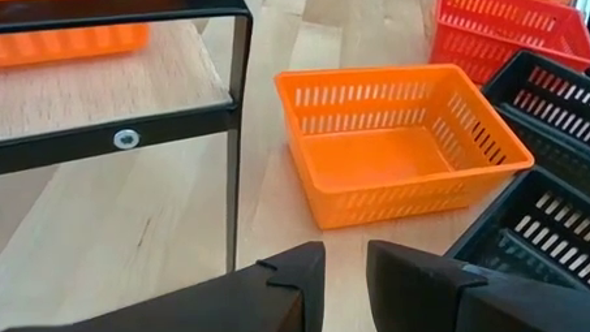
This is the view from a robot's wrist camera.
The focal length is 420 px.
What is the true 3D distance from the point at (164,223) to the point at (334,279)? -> I get 11.9 centimeters.
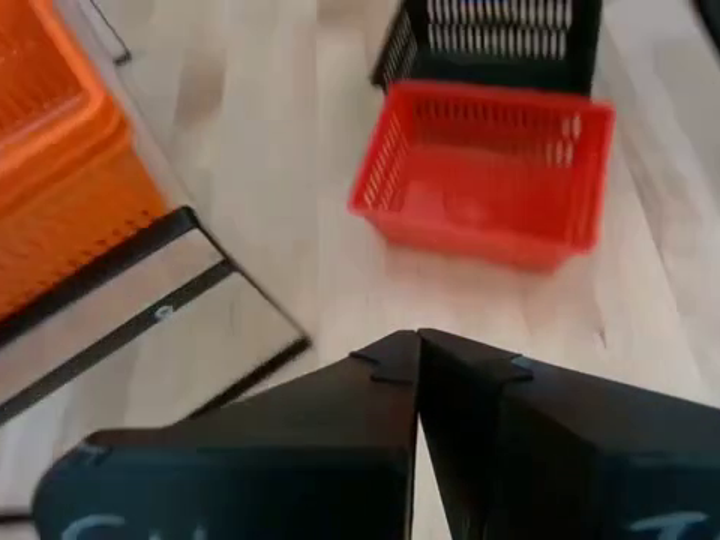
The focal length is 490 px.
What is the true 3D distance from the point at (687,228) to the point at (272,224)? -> I get 30.7 centimeters.
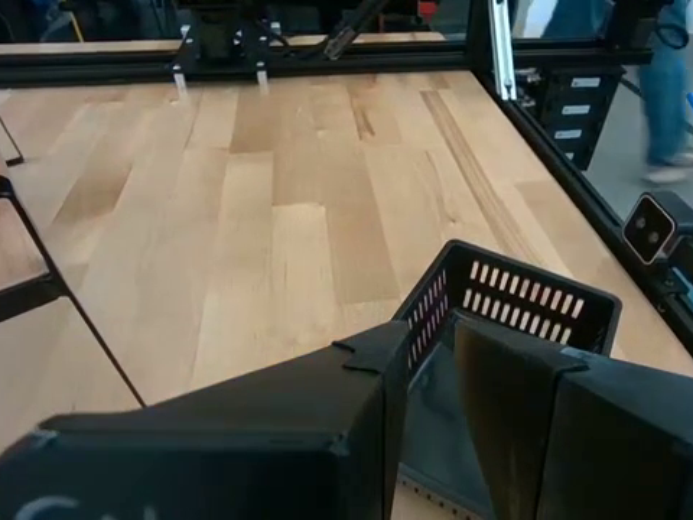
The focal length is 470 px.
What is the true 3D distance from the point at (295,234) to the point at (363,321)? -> I get 11.6 centimeters.
